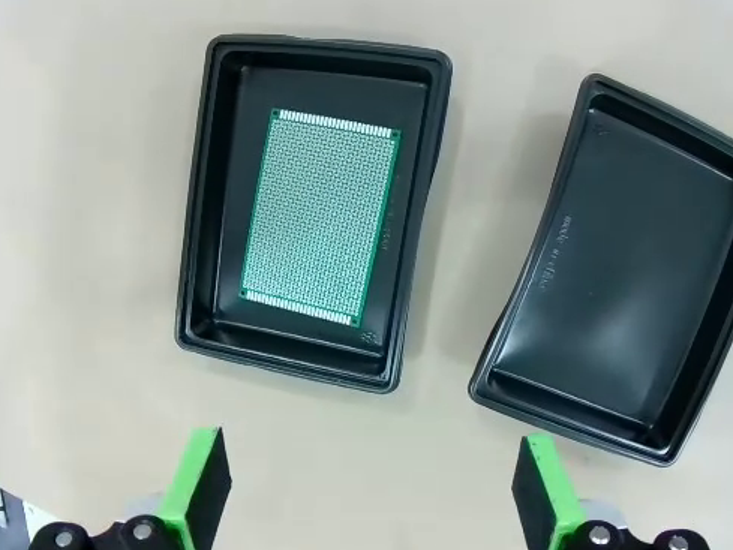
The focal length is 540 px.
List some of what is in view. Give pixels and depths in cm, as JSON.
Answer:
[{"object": "tray", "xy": [227, 191], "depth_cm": 32.4}]

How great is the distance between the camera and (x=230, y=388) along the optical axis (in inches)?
13.68

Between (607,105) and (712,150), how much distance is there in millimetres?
68

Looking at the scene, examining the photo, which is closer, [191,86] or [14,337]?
[191,86]

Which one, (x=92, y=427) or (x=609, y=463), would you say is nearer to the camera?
(x=609, y=463)

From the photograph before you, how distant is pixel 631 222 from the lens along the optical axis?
0.29 meters

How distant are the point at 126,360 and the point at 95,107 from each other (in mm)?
184

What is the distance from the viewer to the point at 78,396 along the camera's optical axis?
0.38 meters

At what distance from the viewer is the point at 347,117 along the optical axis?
306mm

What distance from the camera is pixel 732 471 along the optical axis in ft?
0.96

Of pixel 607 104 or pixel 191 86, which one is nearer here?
pixel 607 104

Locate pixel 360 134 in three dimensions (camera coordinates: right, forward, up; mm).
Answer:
(-3, 306, 82)

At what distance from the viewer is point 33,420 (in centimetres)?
39.1

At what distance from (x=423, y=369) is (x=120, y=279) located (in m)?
0.22

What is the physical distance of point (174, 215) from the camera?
1.103ft

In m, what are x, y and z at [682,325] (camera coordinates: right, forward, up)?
(0.193, 0.288, -0.030)

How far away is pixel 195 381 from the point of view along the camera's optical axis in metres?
0.35

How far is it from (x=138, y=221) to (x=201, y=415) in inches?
5.58
